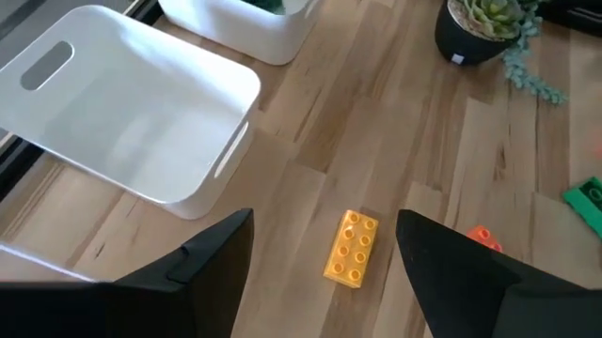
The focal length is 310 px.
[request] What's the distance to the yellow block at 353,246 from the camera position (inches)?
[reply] About 10.7 inches.
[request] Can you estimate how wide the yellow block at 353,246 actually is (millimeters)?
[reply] Looks like 34 millimeters.
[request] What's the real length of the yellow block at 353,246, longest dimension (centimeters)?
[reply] Maybe 6.4 centimeters.
